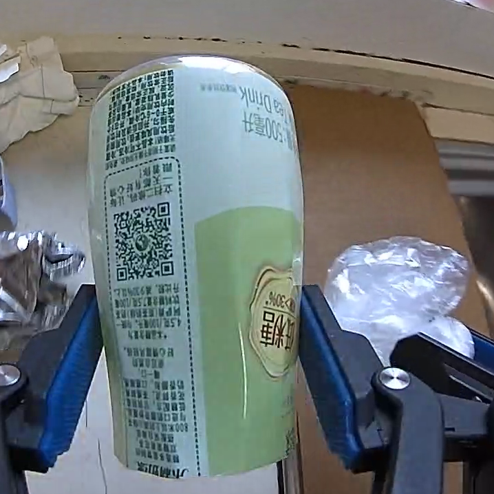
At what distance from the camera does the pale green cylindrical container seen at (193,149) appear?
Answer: roughly 3.6 in
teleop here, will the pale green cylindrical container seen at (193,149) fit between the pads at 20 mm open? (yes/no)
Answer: no
